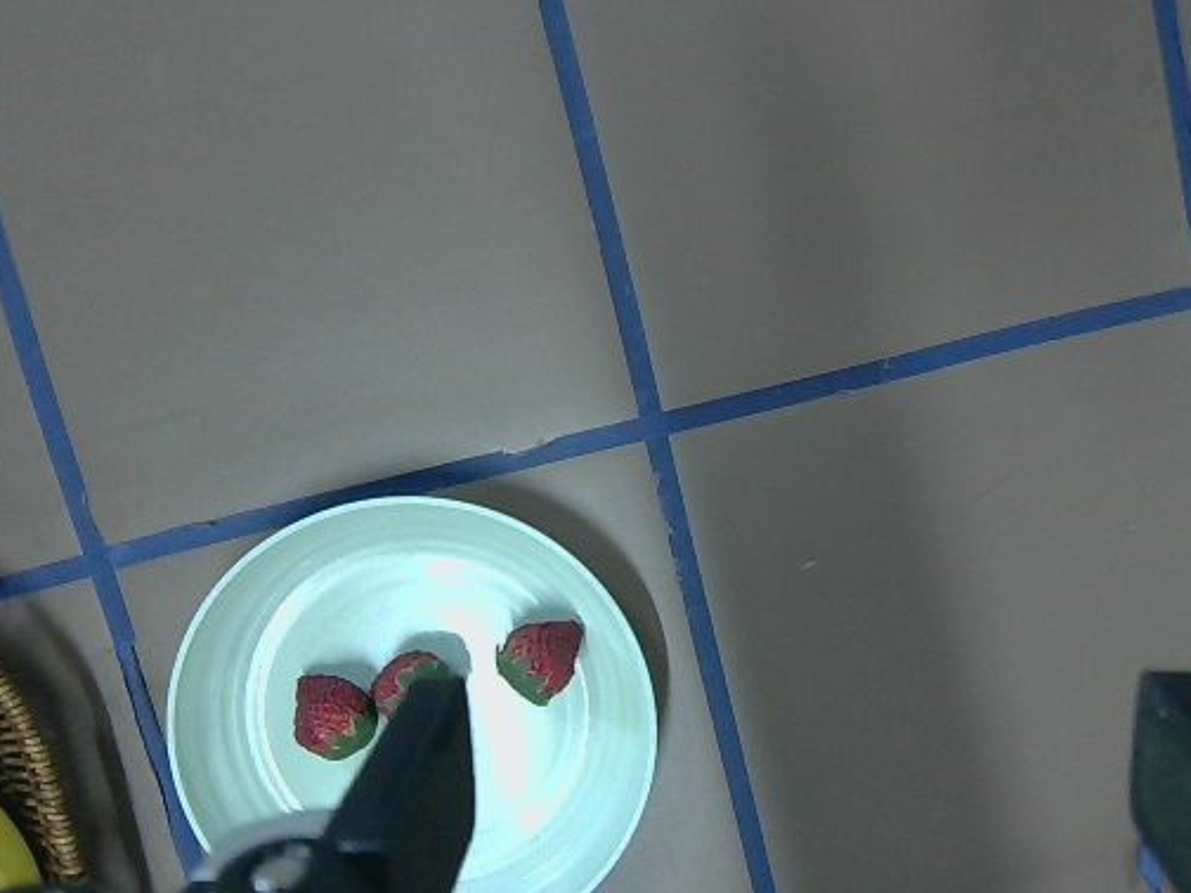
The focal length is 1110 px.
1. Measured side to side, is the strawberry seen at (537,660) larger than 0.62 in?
yes
